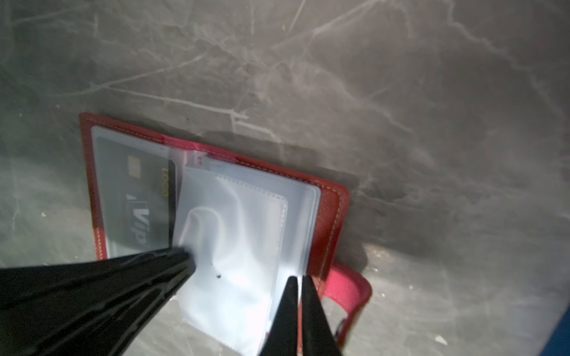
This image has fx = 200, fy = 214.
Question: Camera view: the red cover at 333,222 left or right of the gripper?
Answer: right

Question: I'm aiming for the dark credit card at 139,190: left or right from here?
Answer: left

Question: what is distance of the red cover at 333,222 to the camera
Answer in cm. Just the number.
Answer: 9.5

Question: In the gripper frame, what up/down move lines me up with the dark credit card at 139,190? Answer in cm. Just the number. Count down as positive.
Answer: -2.9

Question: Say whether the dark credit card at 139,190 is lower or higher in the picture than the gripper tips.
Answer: higher

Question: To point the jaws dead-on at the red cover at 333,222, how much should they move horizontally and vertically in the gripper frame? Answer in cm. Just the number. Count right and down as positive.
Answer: 1.8, -2.6

